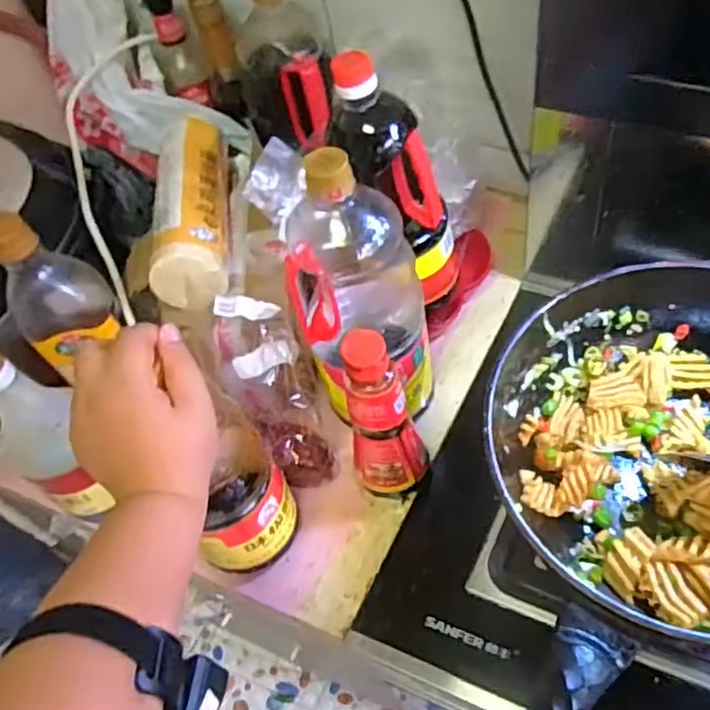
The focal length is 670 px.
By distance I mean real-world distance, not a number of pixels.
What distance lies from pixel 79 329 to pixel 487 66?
461 mm

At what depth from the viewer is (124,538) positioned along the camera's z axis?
1.327 ft

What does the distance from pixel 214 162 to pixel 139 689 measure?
539 mm

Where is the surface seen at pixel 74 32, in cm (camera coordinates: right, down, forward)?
(-29.7, -34.2, 82.2)

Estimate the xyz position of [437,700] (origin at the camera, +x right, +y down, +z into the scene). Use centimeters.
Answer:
(16.1, 66.5, 120.2)

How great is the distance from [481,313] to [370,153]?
0.246 metres

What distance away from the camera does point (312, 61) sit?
2.316 feet

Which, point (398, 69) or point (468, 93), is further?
point (468, 93)

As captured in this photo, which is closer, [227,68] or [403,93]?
[403,93]

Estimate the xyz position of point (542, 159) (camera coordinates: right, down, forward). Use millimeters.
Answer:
(227, -226, 805)

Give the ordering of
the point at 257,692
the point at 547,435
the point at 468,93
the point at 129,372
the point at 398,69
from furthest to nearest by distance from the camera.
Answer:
the point at 257,692, the point at 468,93, the point at 398,69, the point at 547,435, the point at 129,372

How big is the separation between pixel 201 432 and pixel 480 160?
0.501m

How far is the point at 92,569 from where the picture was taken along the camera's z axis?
37.8cm

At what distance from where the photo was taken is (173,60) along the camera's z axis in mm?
843

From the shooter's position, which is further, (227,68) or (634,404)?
(227,68)

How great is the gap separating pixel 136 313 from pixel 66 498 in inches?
7.36

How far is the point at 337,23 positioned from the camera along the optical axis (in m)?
0.755

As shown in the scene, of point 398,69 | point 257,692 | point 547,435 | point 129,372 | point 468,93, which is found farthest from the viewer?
point 257,692

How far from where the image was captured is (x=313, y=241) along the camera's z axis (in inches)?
22.09

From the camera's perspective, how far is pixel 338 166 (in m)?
0.499

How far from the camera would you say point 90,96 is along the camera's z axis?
851 millimetres

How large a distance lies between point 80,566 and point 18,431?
0.764 feet

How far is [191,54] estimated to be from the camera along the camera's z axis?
84.5 centimetres
